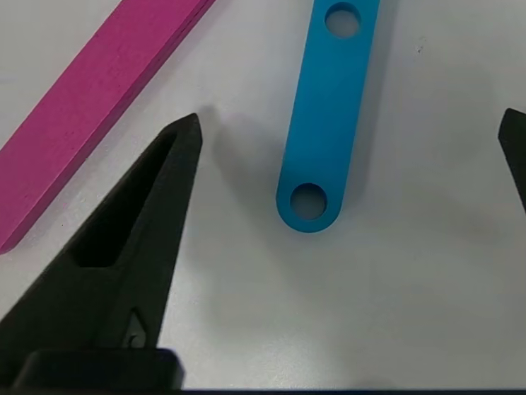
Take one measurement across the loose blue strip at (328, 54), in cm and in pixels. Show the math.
Physical span ≈ 1.8 cm
Edge pixels: (304, 50), (368, 62)
Span in the image = sqrt((368 - 304)^2 + (62 - 50)^2) = 65 px
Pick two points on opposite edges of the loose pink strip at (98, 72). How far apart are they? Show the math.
Physical span ≈ 2.0 cm
Edge pixels: (77, 55), (133, 100)
Span in the image = sqrt((133 - 77)^2 + (100 - 55)^2) = 72 px
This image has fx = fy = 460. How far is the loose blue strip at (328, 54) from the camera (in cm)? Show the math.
Distance from the camera = focal length * physical span / span in the image = 460 * 1.8 / 65 = 12.7 cm
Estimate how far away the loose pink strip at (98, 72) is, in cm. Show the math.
Distance from the camera = focal length * physical span / span in the image = 460 * 2.0 / 72 = 12.8 cm
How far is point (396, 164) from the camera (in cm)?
13.4
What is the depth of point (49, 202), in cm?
13.4
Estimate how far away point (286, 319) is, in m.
0.132
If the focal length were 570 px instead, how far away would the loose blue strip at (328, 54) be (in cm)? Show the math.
Distance from the camera = focal length * physical span / span in the image = 570 * 1.8 / 65 = 15.8 cm
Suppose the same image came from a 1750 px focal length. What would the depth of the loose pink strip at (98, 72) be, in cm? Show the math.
Distance from the camera = focal length * physical span / span in the image = 1750 * 2.0 / 72 = 48.6 cm
